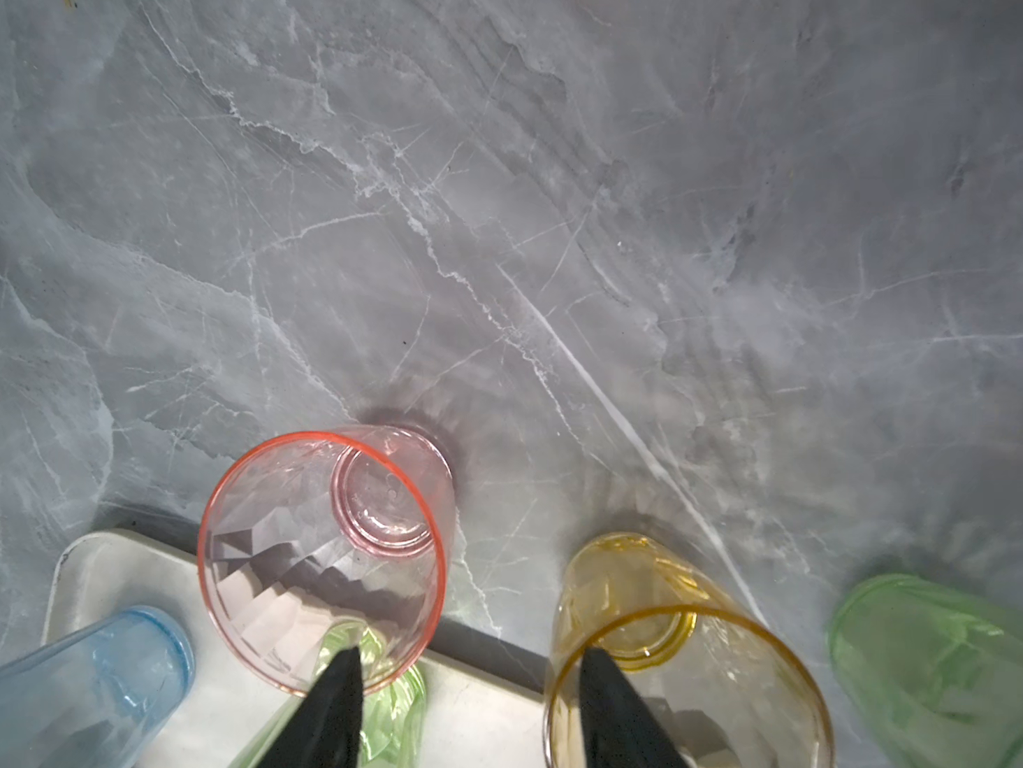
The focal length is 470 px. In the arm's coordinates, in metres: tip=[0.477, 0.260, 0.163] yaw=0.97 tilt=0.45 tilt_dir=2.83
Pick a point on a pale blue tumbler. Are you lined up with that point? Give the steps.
Pale blue tumbler: at (9, 759)
Going straight down, the gripper lands at: (498, 500)
Gap right in the picture ≈ -0.171 m
Gap up in the picture ≈ -0.071 m
Picture right, in the arm's axes = (cos(yaw), sin(yaw)) = (cos(0.97), sin(0.97)) = (0.565, 0.825)
Picture up, in the arm's axes = (-sin(yaw), cos(yaw)) = (-0.825, 0.565)
Move = gap right × picture right + gap up × picture up = -0.171 × (0.565, 0.825) + (-0.071) × (-0.825, 0.565) = (-0.038, -0.181) m
Goal = tip + move = (0.477, 0.260) + (-0.038, -0.181) = (0.439, 0.079) m
Distance to move = √((-0.038)² + (-0.181)²) = 0.185 m
Lined up (within 0.02 m)? 0.185 ≥ 0.02, so no
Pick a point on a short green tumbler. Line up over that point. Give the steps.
Short green tumbler: at (977, 689)
Going straight down, the gripper lands at: (498, 500)
Gap right in the picture ≈ 0.154 m
Gap up in the picture ≈ -0.037 m
Picture right, in the arm's axes = (cos(yaw), sin(yaw)) = (cos(0.97), sin(0.97)) = (0.565, 0.825)
Picture up, in the arm's axes = (-sin(yaw), cos(yaw)) = (-0.825, 0.565)
Move = gap right × picture right + gap up × picture up = 0.154 × (0.565, 0.825) + (-0.037) × (-0.825, 0.565) = (0.118, 0.106) m
Goal = tip + move = (0.477, 0.260) + (0.118, 0.106) = (0.595, 0.366) m
Distance to move = √(0.118² + 0.106²) = 0.159 m
Lined up before moving (within 0.02 m)? 0.159 ≥ 0.02, so no
